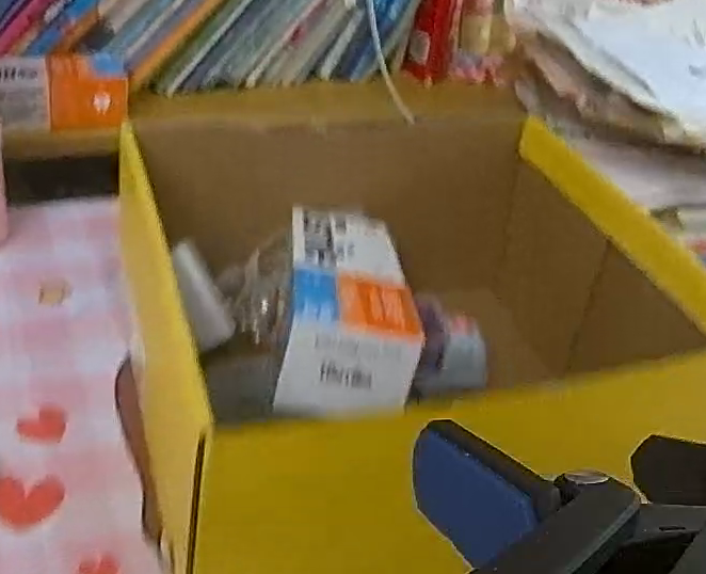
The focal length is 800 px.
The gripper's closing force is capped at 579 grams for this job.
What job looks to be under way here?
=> Putting items into or taking them out of a container
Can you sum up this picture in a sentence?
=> An open yellow cardboard box with a white, blue and orange carton and a few other items inside sits in front of a row of books, with part of a black and blue gripper at the lower right.
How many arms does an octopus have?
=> An octopus has eight arms.
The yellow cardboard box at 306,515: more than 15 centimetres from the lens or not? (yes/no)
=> Yes
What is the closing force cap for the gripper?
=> 579 grams
